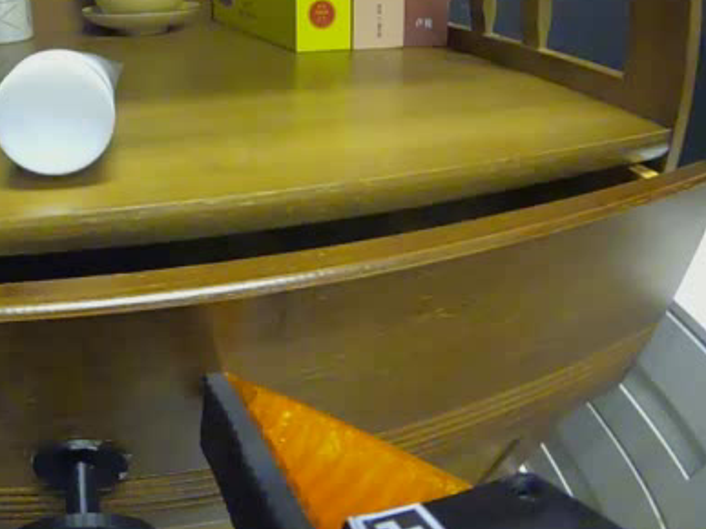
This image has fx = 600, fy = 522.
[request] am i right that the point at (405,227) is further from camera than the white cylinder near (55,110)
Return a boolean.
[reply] true
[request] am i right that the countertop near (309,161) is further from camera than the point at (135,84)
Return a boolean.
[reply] false
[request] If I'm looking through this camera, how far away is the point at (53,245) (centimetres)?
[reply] approx. 14.7 cm
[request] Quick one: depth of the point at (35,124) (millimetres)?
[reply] approx. 149 mm
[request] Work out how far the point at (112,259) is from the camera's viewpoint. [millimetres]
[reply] approx. 158 mm
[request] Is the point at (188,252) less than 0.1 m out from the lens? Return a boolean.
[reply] false
